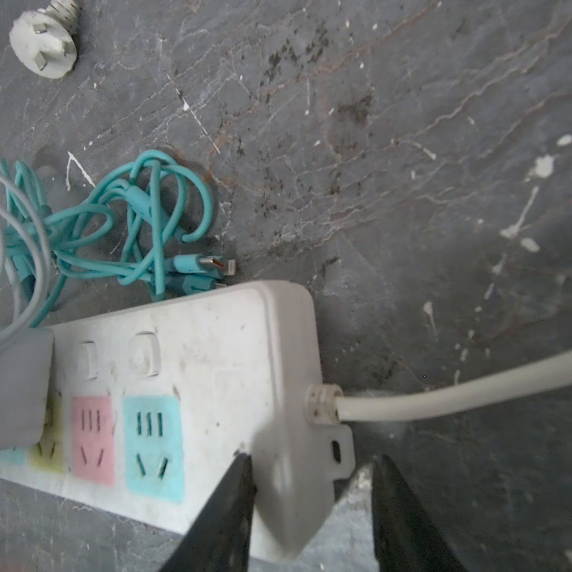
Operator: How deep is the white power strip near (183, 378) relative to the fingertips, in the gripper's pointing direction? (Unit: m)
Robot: Estimated 0.025m.
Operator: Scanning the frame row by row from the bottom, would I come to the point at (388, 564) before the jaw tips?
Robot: Yes.
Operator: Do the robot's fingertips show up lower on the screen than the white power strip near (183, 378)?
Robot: Yes.
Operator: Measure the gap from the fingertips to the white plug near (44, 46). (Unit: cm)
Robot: About 27.7cm.
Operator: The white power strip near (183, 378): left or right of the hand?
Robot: Left for the white power strip near (183, 378).
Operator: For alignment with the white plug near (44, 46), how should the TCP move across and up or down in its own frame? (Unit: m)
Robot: The gripper should go 0.167m left and 0.123m up.
